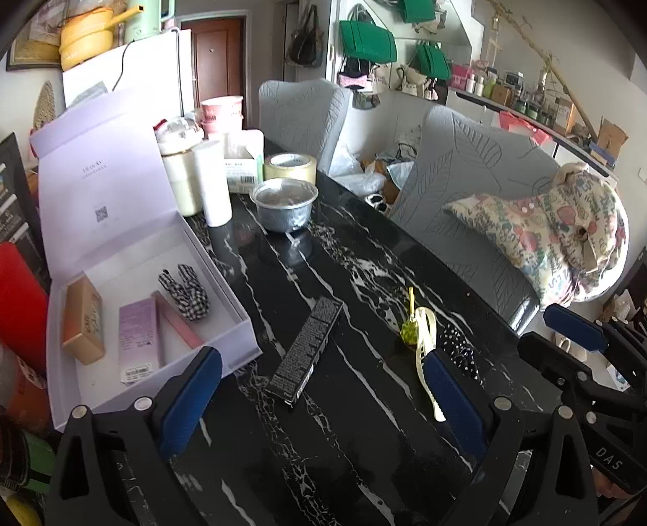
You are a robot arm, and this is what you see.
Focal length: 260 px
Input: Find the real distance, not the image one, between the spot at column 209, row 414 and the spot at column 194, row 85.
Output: 391.7cm
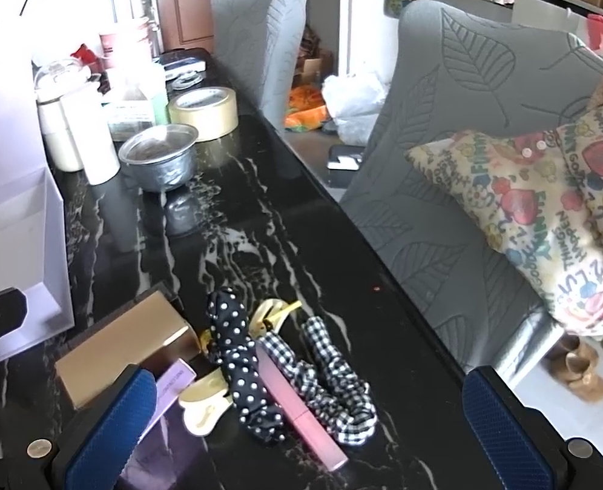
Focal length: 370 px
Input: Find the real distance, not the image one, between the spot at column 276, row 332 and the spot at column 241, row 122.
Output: 39.7cm
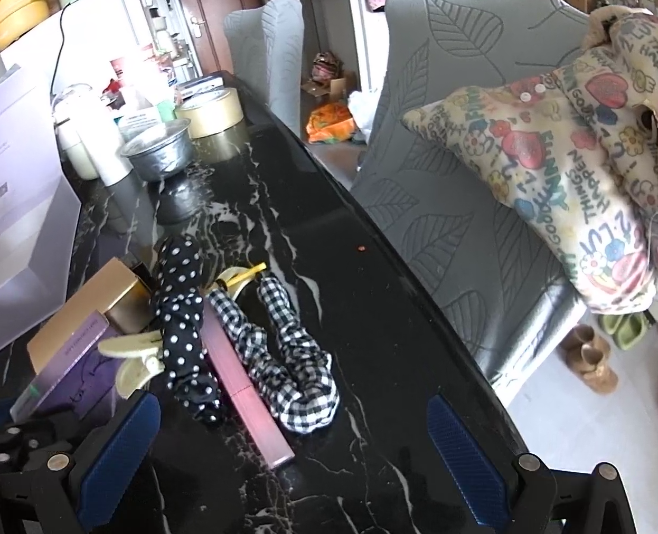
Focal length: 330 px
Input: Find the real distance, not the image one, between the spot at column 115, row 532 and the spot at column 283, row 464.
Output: 11.0cm
